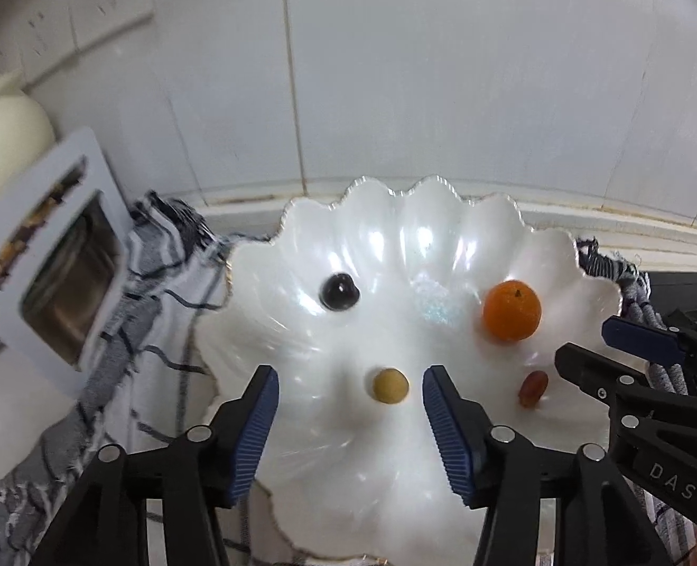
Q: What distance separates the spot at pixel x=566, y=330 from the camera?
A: 21.1 cm
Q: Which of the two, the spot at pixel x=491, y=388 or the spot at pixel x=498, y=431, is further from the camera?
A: the spot at pixel x=491, y=388
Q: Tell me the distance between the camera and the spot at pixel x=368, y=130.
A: 25.2 cm
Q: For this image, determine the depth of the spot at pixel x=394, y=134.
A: 25.4 cm
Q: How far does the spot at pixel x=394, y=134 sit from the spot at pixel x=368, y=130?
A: 2.2 cm
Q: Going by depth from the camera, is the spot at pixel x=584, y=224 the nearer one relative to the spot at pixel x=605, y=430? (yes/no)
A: no
